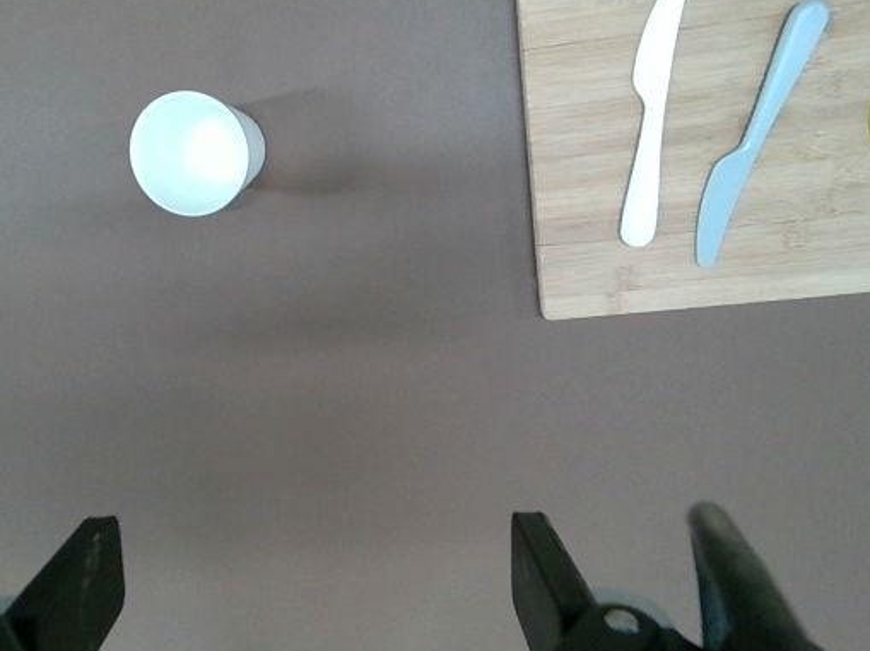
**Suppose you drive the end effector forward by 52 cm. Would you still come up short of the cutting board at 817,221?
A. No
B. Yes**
A

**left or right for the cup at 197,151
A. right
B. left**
B

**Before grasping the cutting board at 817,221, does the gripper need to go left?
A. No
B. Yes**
A

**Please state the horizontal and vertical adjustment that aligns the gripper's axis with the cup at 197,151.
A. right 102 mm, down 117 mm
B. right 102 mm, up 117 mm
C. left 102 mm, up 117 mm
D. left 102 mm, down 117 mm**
C

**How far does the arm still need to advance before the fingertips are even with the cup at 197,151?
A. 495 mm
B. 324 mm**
B

